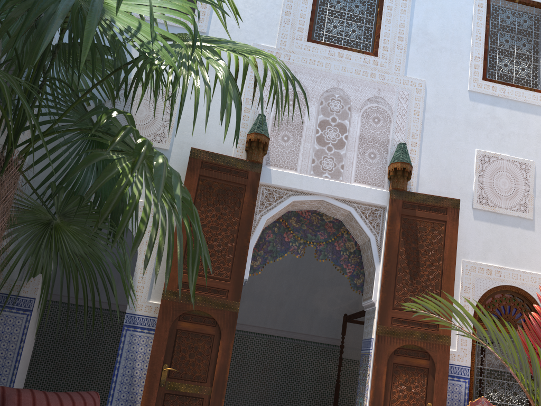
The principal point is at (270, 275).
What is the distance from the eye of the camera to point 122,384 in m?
3.33

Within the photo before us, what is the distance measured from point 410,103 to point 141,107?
2300mm

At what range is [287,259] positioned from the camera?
21.4 ft

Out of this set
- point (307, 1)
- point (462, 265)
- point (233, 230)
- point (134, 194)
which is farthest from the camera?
point (307, 1)

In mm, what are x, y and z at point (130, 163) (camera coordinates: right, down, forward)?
(-791, -637, 2608)

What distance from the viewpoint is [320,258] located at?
399 centimetres

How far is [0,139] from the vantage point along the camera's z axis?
3.12 m

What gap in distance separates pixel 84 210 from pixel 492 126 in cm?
350

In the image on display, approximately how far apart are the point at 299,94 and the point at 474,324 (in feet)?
7.69

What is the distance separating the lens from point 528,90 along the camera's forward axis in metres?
4.25

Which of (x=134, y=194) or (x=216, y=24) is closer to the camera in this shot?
(x=134, y=194)

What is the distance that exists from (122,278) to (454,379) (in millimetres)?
2649

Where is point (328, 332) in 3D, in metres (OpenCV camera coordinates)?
(0.80, 0.78, 6.41)

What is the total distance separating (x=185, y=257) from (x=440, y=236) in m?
2.04

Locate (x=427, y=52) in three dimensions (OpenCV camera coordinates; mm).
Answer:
(1416, -2019, 4182)

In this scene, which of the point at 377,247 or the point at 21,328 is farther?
the point at 377,247

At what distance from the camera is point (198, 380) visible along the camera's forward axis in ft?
10.9

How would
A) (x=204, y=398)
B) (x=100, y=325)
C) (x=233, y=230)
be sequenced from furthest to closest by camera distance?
(x=100, y=325)
(x=233, y=230)
(x=204, y=398)

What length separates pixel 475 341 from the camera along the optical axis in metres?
3.73

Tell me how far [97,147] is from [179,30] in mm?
1450

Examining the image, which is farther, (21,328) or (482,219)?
(482,219)

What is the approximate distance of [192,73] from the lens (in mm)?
2272

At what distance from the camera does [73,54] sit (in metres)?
2.75
